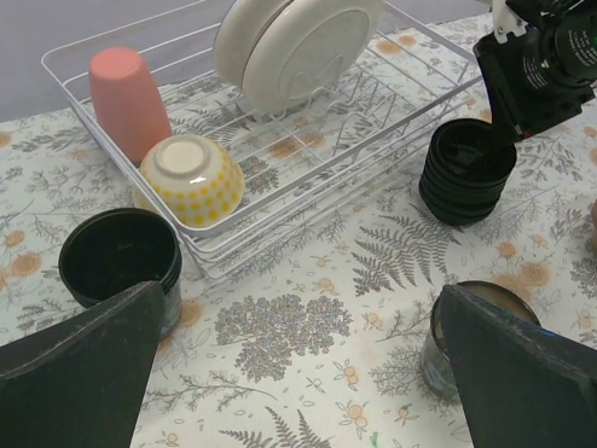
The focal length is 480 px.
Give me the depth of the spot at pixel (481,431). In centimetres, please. The camera is 11.4 centimetres from the spot at pixel (481,431).
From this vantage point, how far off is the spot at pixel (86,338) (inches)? I'd say 3.9 inches.
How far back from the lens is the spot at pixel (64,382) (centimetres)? 8.9 centimetres or so.
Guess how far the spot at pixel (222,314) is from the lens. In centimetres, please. I'd estimate 46.0 centimetres.
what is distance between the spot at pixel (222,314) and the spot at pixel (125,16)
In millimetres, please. About 405 millimetres apart.
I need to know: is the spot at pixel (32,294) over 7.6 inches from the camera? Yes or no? yes
